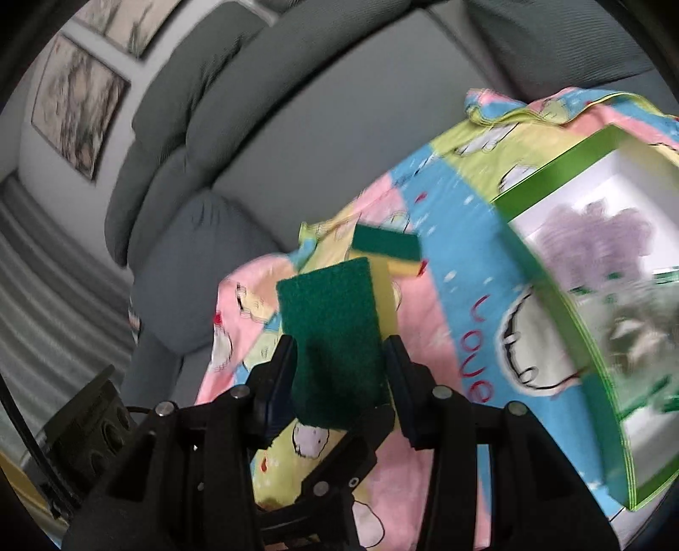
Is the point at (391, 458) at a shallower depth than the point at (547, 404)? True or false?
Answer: False
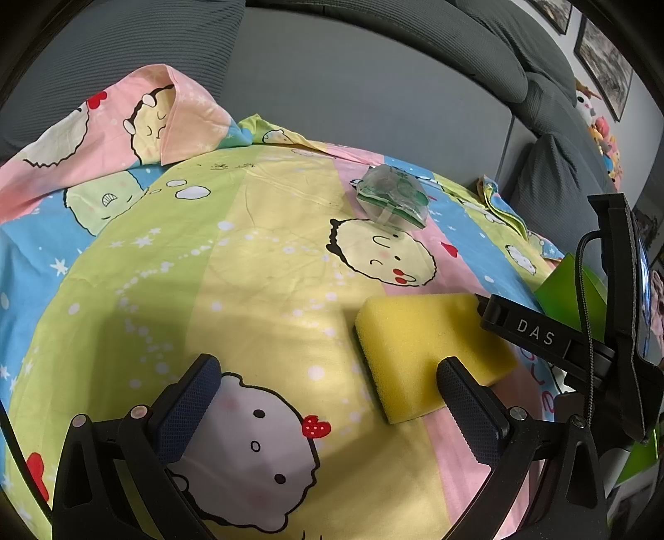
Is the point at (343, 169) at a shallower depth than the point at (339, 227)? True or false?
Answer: False
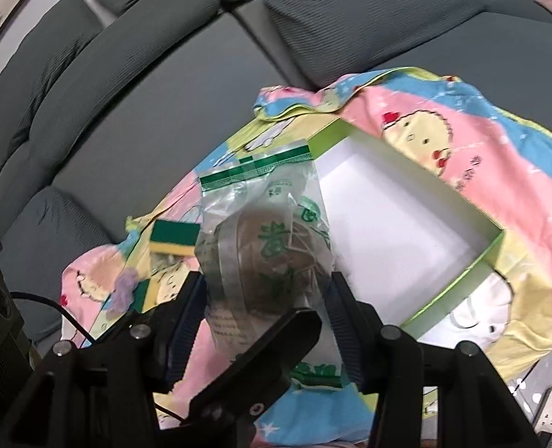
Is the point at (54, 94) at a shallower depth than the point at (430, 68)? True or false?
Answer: False
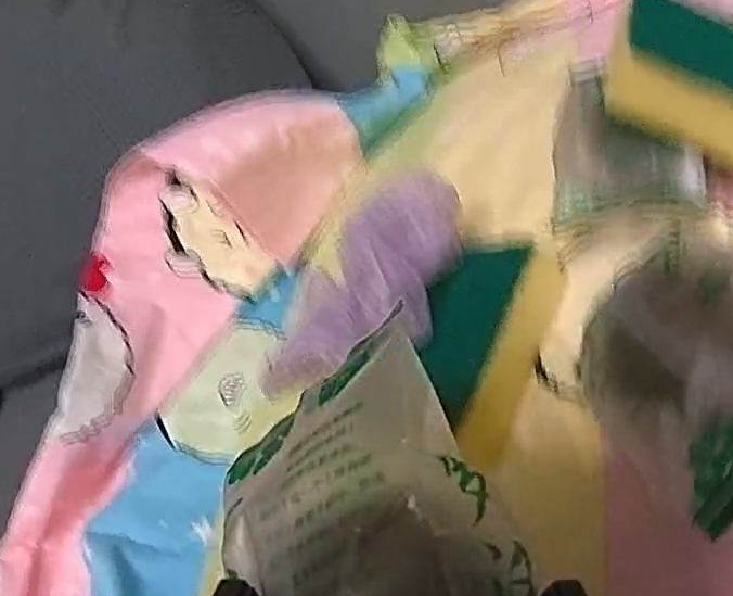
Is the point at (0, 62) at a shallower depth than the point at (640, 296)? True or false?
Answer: False
